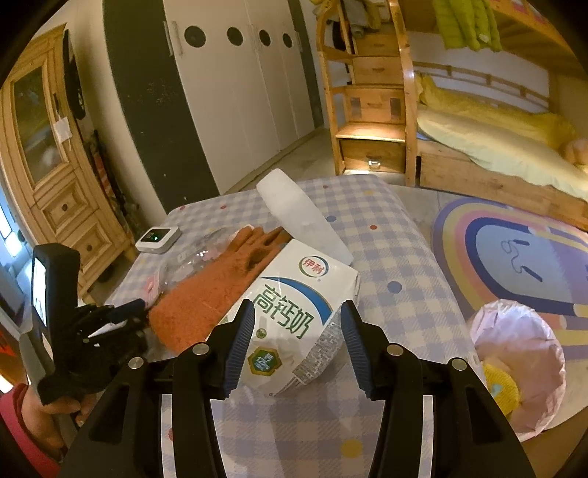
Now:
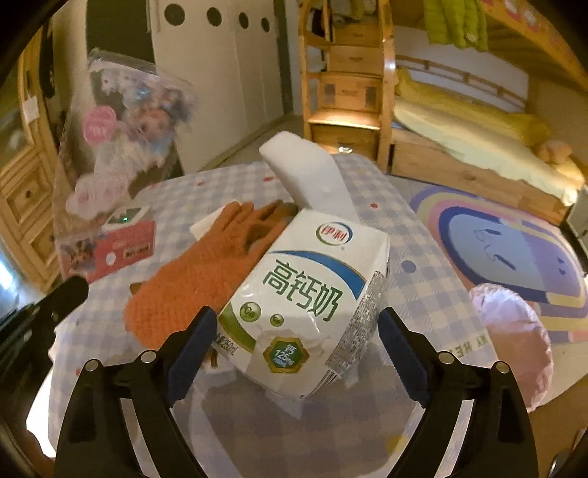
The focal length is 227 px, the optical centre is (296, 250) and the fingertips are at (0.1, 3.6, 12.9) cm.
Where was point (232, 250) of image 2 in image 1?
[236, 271]
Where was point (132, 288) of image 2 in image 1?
[157, 299]
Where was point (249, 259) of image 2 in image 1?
[247, 280]
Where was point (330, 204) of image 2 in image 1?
[312, 235]
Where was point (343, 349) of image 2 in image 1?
[309, 362]
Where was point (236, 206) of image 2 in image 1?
[248, 231]
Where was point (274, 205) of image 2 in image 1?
[278, 231]
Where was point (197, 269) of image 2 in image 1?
[208, 285]
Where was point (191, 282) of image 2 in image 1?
[202, 296]
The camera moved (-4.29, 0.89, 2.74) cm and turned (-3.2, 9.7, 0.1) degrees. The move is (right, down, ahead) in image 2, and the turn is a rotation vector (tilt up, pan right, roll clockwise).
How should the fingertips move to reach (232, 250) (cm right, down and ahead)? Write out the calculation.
In image 1: (236, 271)
Lens distortion: small
Corrected for the turn = (236, 271) rotated by (3.2, -9.7, -0.1) degrees = (193, 259)
Parallax in x = 193 - 232 = -39 px
Pixels from centre = 193 - 296 = -103 px
Depth = (focal length * move right - pixels from centre * move ahead) / parallax = (227 * (-4.29) - (-103) * 2.74) / (-39) = (-973.83 - (-282.22)) / (-39) = -691.61 / (-39) = 17.7 cm
Right of the camera: about -5.2 cm
Down from the camera: about 0.0 cm
Offset = (right, down, depth) - fingertips = (-5.2, 0.0, 17.7) - (0.1, 3.6, 12.9) = (-5.3, -3.6, 4.8) cm
Would the fingertips close on that exact spot? no
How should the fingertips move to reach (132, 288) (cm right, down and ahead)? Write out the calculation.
In image 1: (157, 299)
Lens distortion: too large to triangulate
Estimated depth: about 16.5 cm
Right of the camera: about -15.0 cm
Down from the camera: about 3.4 cm
Offset = (right, down, depth) - fingertips = (-15.0, 3.4, 16.5) - (0.1, 3.6, 12.9) = (-15.1, -0.2, 3.6) cm
Would the fingertips close on that exact spot? no
